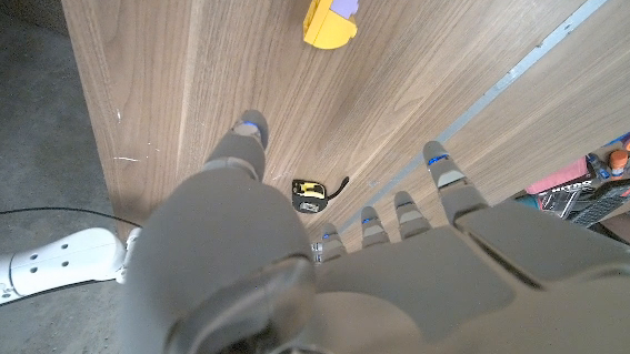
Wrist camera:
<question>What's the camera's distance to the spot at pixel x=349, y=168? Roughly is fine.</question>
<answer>42 centimetres</answer>
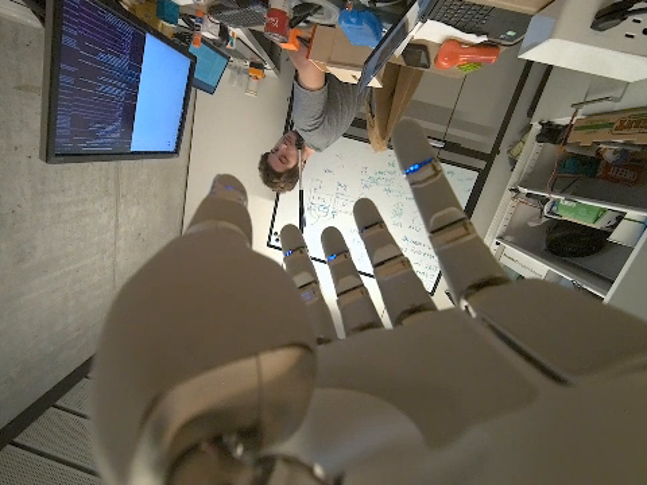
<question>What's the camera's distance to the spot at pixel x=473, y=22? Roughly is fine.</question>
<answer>70 centimetres</answer>
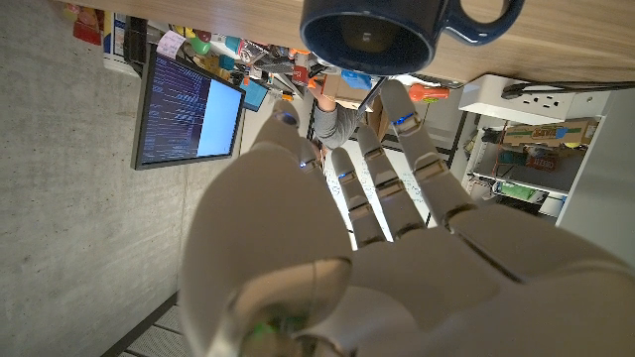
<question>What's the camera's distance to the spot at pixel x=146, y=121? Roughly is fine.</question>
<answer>71 centimetres</answer>
